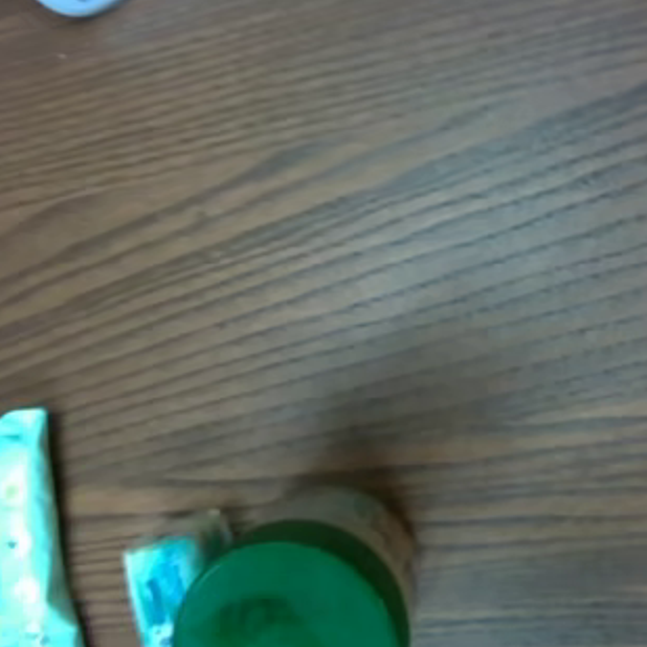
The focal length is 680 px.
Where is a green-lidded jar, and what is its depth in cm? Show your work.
Pixel: (292, 643)
Edge pixels: (178, 612), (408, 624)
Apparent span = sqrt((408 - 178)**2 + (624 - 612)**2) = 230 px
Real span ~ 6.4 cm
Distance = focal length * real span / apparent span = 680 * 6.4 / 230 = 18.9 cm
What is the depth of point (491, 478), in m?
0.258
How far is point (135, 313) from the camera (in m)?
0.279
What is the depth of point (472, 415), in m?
0.259
